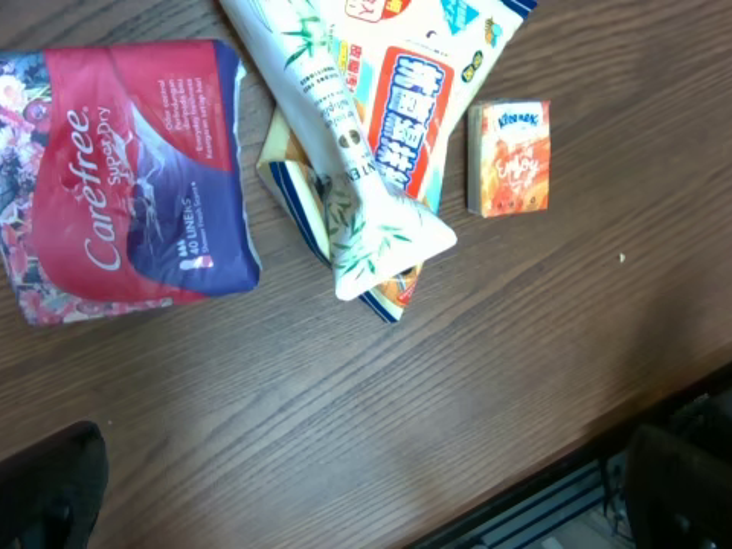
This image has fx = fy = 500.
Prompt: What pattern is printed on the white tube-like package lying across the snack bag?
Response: It has a pattern of green leaves, like bamboo.

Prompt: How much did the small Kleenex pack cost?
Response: I can't tell its price from the photo.

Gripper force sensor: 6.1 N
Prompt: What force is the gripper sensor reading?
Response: 6.1 N

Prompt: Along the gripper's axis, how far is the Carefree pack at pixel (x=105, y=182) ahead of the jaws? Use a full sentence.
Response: Along the tool axis, the Carefree pack at pixel (x=105, y=182) sits beyond the tool tip by 15.8 cm.

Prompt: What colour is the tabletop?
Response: The tabletop is brown.

